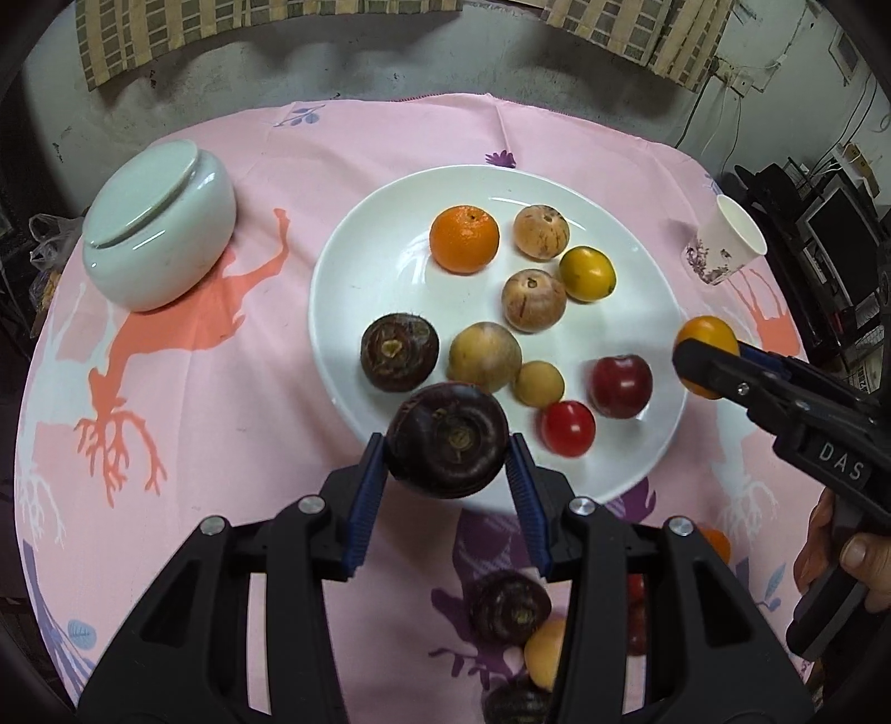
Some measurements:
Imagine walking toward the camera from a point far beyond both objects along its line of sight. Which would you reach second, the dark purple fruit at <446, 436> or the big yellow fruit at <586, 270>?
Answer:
the dark purple fruit
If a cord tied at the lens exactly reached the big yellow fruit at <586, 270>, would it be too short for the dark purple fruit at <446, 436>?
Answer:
no
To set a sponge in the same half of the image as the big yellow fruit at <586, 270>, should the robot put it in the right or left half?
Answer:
right
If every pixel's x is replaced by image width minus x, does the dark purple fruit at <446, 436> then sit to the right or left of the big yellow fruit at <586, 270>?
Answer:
right
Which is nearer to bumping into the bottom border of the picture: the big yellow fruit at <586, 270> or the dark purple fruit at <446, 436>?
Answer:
the dark purple fruit
